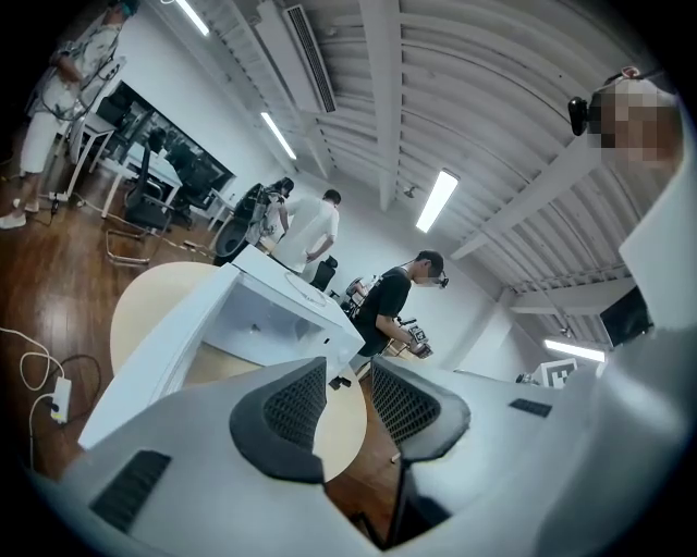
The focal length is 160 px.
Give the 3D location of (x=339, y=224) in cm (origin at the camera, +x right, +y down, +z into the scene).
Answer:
(-22.7, -118.9, 349.1)

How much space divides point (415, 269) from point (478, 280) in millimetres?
2729

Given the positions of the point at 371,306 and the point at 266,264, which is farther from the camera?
the point at 371,306

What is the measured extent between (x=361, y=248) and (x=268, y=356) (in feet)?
10.003

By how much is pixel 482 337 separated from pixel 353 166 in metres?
4.294

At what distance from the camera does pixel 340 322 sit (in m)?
0.528

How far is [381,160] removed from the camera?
2037 millimetres

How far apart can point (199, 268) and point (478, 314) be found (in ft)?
12.942

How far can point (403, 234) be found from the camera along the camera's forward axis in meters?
3.186

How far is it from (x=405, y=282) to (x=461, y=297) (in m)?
2.649

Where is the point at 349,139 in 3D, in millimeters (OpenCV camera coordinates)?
(-10, -2458, 2391)

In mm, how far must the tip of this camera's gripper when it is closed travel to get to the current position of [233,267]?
331

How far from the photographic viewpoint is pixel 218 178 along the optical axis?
9.921 ft

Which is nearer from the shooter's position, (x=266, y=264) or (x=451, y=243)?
(x=266, y=264)

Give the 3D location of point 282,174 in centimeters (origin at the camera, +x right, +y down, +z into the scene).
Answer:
(-194.8, -304.4, 413.0)

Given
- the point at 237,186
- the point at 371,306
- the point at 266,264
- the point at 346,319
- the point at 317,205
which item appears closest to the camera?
the point at 266,264

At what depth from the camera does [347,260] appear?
3360 millimetres

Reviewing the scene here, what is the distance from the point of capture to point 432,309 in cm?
292.1

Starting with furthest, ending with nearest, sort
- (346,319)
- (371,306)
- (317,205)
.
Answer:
(317,205) > (371,306) > (346,319)

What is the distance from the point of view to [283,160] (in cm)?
349.3

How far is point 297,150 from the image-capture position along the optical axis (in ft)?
11.765

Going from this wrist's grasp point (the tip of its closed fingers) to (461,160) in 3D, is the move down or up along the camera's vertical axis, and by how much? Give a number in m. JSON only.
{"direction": "up", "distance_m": 1.442}

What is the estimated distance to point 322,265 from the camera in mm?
3019

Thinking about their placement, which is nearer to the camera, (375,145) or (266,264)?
(266,264)

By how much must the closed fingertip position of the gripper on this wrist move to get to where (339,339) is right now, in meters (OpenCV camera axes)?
(-0.040, 0.137, 0.384)

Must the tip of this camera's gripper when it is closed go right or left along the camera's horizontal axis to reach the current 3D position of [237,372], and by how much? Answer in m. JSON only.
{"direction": "left", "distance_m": 0.311}

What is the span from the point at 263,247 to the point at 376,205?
8.135ft
